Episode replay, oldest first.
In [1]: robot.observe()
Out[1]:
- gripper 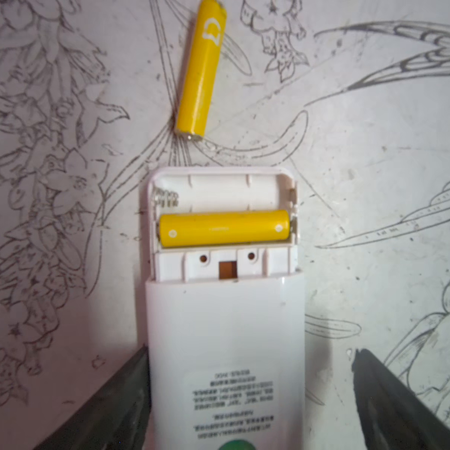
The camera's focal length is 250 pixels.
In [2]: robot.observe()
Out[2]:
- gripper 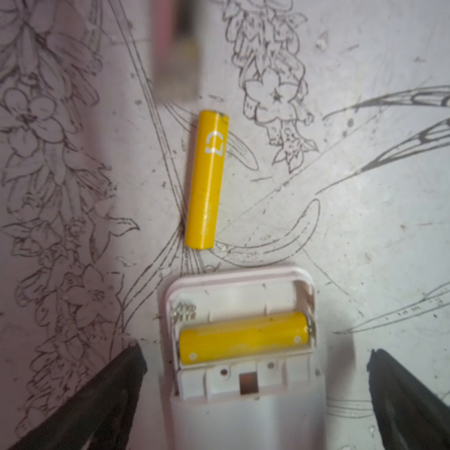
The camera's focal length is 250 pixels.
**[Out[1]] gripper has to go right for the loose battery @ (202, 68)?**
No

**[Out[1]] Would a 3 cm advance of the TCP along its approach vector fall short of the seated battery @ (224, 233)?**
No

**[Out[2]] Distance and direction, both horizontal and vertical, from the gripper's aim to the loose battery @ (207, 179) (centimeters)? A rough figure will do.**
1 to the left, 6 up

